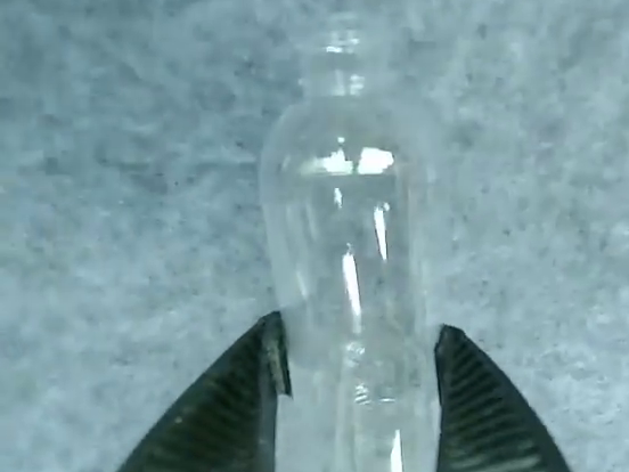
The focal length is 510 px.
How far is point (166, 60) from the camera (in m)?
0.122
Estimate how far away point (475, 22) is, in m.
0.118
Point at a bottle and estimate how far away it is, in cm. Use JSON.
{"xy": [343, 168], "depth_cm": 12.1}
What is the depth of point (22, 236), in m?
0.139
